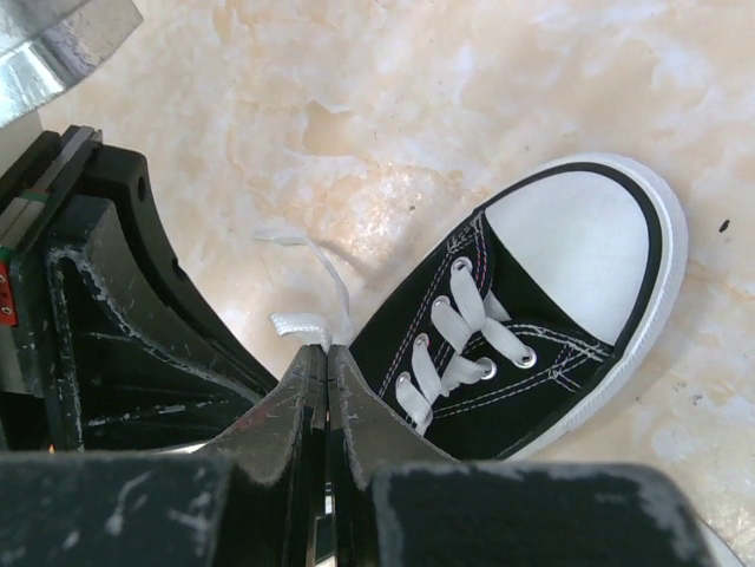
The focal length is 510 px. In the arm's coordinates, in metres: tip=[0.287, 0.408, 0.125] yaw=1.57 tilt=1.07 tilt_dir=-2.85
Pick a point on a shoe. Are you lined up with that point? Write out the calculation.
Shoe: pixel (497, 349)
Where the gripper would land, going straight down: (405, 356)
Gap right in the image: about 0.036 m
Gap up in the image: about 0.002 m
Image right, in the arm's axes = (cos(yaw), sin(yaw)) = (cos(1.57), sin(1.57)) = (0.001, 1.000)
Image up, in the arm's axes = (-sin(yaw), cos(yaw)) = (-1.000, 0.001)
Move = gap right * image right + gap up * image up = 0.036 * (0.001, 1.000) + 0.002 * (-1.000, 0.001) = (-0.002, 0.036) m
Goal = tip + move = (0.287, 0.408) + (-0.002, 0.036) = (0.285, 0.444) m
Length of the move = sqrt((-0.002)^2 + 0.036^2) = 0.036 m
Lined up (within 0.02 m)? 0.036 >= 0.02, so no
